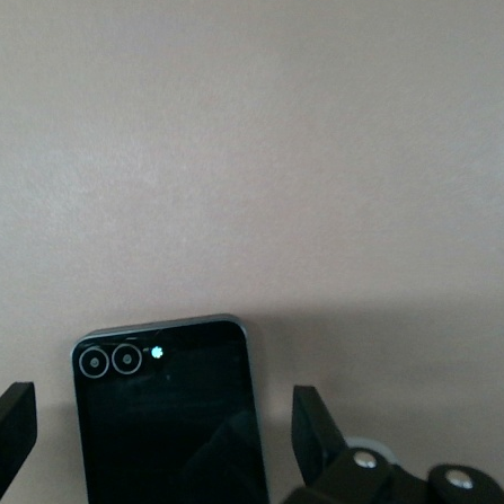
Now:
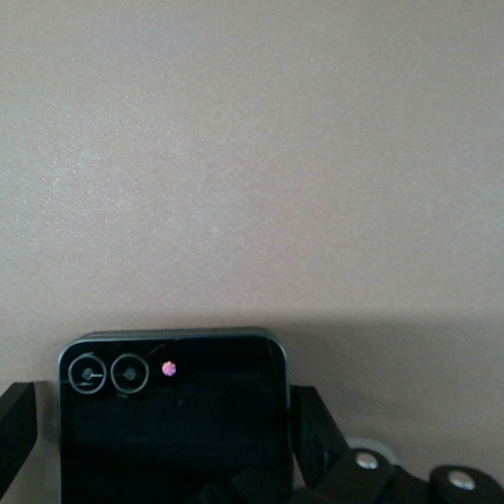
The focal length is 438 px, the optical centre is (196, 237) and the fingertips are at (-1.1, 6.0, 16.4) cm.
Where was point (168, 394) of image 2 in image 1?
[158, 372]
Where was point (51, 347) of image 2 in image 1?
[63, 346]
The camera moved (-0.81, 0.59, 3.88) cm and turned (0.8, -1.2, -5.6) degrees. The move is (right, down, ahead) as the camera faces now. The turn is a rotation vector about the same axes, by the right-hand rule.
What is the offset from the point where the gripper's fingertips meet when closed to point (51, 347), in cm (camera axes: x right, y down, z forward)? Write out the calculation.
Match in image 1: (63, 346)
Lens distortion: small
Corrected for the turn = (63, 346) rotated by (-0.8, 1.2, 5.6) degrees = (62, 339)
Parallax in x = 62 - 51 = 11 px
Pixels from centre = 62 - 196 = -134 px
Depth = (focal length × move right - pixels from centre × move ahead) / parallax = (438 × (-0.81) - (-134) × 3.88) / 11 = (-354.78 - (-519.92)) / 11 = 165.14 / 11 = 15.0 cm
Right of the camera = (x - centre x) × depth / focal length = (51 - 196) × 15.0 / 438 = -5.0 cm
Down from the camera = (y - centre y) × depth / focal length = (347 - 237) × 15.0 / 438 = 3.8 cm
Offset = (right, down, depth) - fingertips = (-5.0, 3.8, 15.0) - (-1.1, 6.0, 16.4) = (-3.9, -2.2, -1.4) cm
If I closed now, would that point be between the fingertips? no
